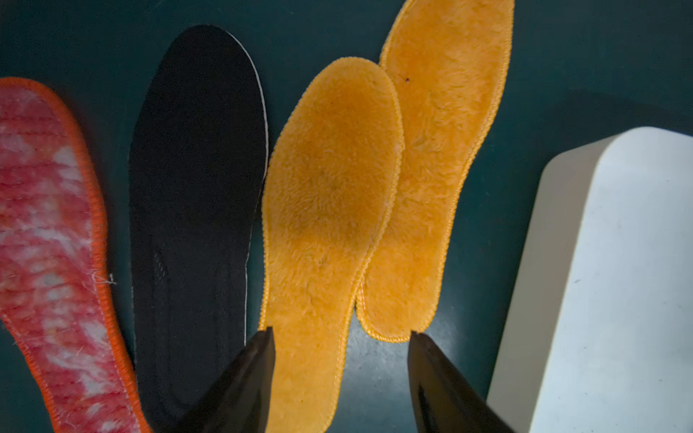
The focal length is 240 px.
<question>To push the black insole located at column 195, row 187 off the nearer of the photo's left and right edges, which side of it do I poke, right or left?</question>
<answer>right</answer>
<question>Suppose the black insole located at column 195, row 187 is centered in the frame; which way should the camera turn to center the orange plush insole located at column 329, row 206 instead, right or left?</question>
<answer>right</answer>
